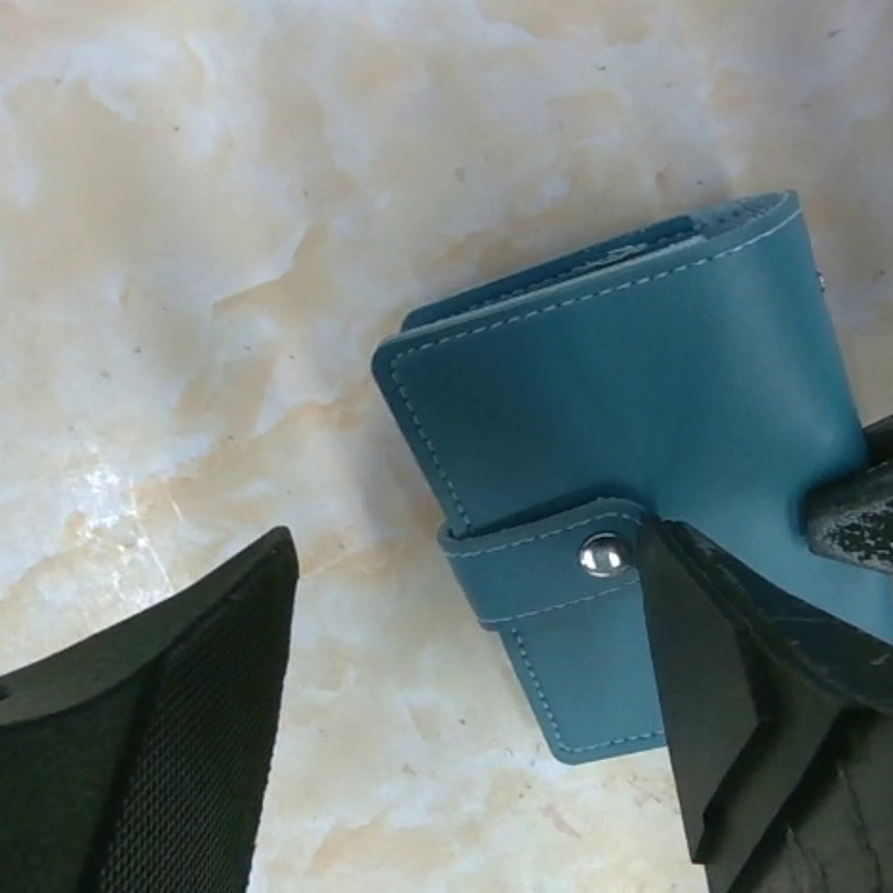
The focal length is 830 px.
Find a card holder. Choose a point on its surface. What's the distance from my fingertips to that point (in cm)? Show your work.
Where the fingertips would meet: at (482, 543), depth ≈ 14.9 cm
Card holder: at (617, 389), depth ≈ 13.9 cm
Ahead = object depth - fingertip depth = 13.9 - 14.9 = -1.0 cm
Right of the fingertips ≈ 2.3 cm
Down from the fingertips ≈ -2.7 cm
Total distance = sqrt(ahead^2 + right^2 + down^2) = sqrt((-1.0)^2 + 2.3^2 + (-2.7)^2) = 3.7 cm
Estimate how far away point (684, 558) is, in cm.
12.9
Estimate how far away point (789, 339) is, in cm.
13.5
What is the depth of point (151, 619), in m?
0.098
